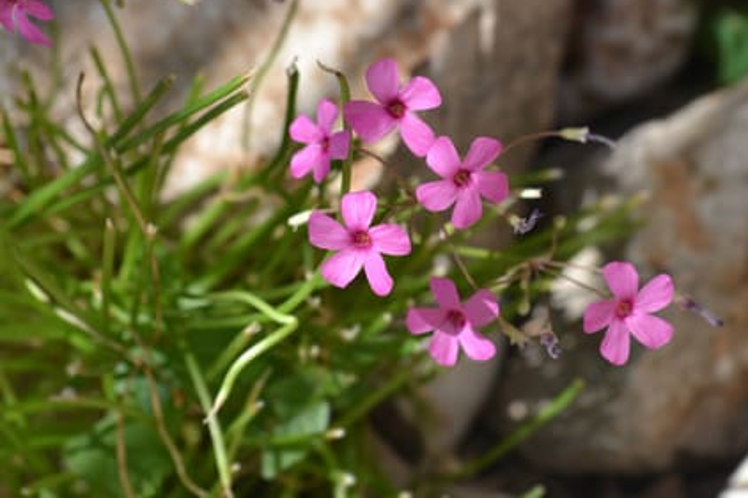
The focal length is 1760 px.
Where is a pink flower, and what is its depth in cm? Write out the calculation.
Pixel: (630, 312)
Endpoints: (612, 364), (635, 270)
Size in pixels = sqrt((635 - 612)^2 + (364 - 270)^2) = 97 px
True size ≈ 1.5 cm
Depth = focal length * true size / size in pixels = 1760 * 1.5 / 97 = 27.2 cm
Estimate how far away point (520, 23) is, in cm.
43.0
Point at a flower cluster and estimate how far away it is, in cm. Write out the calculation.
Pixel: (438, 197)
Endpoints: (296, 119), (626, 357)
Size in pixels = sqrt((626 - 296)^2 + (357 - 119)^2) = 407 px
True size ≈ 6.2 cm
Depth = focal length * true size / size in pixels = 1760 * 6.2 / 407 = 26.8 cm
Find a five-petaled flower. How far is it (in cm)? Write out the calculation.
Pixel: (357, 243)
Endpoints: (318, 211), (392, 286)
Size in pixels = sqrt((392 - 318)^2 + (286 - 211)^2) = 105 px
True size ≈ 1.6 cm
Depth = focal length * true size / size in pixels = 1760 * 1.6 / 105 = 26.8 cm
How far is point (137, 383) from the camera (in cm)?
33.7
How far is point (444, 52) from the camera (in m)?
0.402
